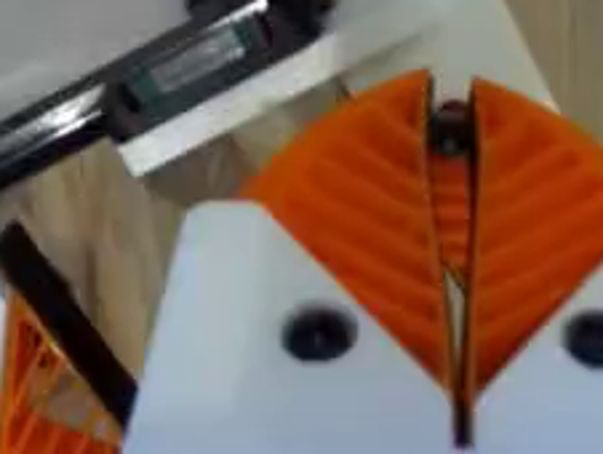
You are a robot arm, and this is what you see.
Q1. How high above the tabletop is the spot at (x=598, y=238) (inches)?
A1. approximately 10.6 inches

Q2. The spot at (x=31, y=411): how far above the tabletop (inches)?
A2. approximately 7.1 inches

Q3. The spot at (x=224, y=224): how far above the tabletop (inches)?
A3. approximately 10.5 inches

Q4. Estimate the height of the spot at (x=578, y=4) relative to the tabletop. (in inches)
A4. approximately 0.0 inches

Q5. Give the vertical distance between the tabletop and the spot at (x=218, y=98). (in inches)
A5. approximately 7.6 inches

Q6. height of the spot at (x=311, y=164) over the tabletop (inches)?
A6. approximately 9.9 inches

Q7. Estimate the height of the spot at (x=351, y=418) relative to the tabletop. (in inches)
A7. approximately 11.8 inches

